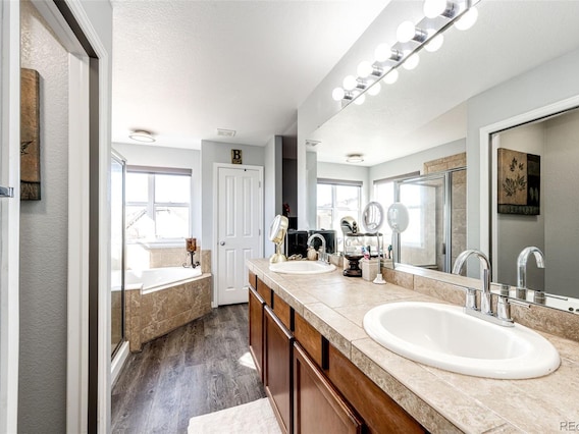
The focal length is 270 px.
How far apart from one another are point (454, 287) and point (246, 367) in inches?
75.6

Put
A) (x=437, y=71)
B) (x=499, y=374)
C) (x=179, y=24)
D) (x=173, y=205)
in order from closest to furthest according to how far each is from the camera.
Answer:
(x=499, y=374), (x=437, y=71), (x=179, y=24), (x=173, y=205)

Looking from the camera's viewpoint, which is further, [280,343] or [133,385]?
[133,385]

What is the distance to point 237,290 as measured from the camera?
4.12m

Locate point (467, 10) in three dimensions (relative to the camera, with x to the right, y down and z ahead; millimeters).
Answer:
(719, -832, 1050)

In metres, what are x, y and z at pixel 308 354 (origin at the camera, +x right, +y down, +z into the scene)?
(0.08, 0.57, 1.10)

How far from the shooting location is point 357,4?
1.47 metres

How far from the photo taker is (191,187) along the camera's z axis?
15.0ft

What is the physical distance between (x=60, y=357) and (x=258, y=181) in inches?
130

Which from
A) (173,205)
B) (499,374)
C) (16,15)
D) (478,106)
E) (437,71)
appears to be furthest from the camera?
(173,205)

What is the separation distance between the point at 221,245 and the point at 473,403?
3.81 m

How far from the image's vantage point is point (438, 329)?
38.1 inches

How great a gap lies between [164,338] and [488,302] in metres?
3.07

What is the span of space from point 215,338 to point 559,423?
295 centimetres

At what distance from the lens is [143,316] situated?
2.78 meters

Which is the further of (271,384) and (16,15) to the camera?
(271,384)

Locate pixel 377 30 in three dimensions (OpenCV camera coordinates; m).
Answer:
(0.53, -1.11, 1.57)

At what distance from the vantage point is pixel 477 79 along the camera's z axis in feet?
3.39

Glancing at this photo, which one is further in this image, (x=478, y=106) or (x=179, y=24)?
(x=179, y=24)

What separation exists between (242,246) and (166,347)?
1753mm

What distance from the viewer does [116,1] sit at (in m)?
1.47

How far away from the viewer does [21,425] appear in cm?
114

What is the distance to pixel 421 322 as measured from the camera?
3.29 feet
